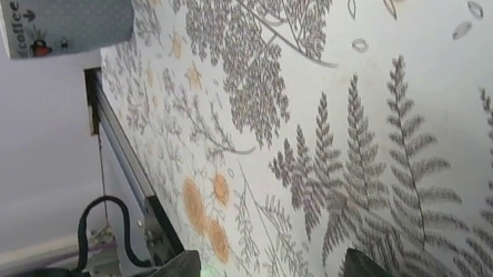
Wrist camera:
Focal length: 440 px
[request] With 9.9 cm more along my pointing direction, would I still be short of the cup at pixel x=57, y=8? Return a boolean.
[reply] true
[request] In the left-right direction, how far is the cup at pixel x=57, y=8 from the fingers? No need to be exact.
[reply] left by 15 cm
